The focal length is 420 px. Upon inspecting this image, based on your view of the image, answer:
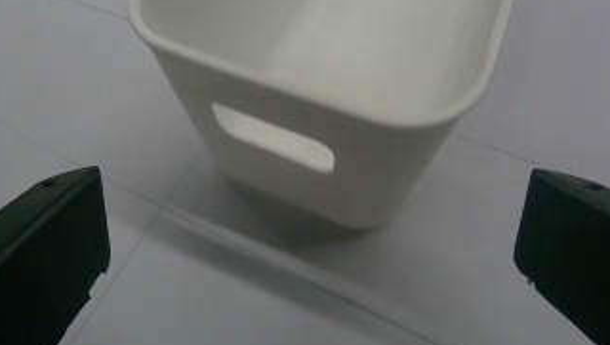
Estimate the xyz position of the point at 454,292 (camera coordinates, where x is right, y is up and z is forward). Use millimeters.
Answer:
(60, -48, 173)

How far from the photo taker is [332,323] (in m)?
0.167

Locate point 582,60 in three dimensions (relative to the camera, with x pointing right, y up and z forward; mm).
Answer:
(144, 59, 225)

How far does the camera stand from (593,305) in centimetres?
8.0

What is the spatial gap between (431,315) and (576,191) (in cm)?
10.1

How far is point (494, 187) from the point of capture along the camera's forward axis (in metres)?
0.193

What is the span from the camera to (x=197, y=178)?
19.5 cm

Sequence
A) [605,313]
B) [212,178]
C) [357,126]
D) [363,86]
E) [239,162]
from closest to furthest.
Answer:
[605,313], [357,126], [239,162], [212,178], [363,86]

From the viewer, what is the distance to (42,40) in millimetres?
235

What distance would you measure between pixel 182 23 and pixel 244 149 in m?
0.049

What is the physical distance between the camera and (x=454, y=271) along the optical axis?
177mm

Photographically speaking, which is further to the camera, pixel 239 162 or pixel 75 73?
pixel 75 73

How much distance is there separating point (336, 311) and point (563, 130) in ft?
0.456

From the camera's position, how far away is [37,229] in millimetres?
63

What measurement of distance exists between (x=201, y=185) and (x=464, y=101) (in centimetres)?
13.1

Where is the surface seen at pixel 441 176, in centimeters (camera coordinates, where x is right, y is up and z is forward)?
(6.2, -0.2, 19.5)

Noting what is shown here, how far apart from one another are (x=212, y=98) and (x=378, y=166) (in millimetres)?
51

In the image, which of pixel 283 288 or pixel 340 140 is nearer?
pixel 340 140

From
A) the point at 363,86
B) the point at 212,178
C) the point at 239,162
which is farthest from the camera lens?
the point at 363,86

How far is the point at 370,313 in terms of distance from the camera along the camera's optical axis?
169 mm

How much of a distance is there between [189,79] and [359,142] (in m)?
0.050

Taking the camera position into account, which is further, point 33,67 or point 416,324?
point 33,67

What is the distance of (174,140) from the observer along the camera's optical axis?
20.4 cm
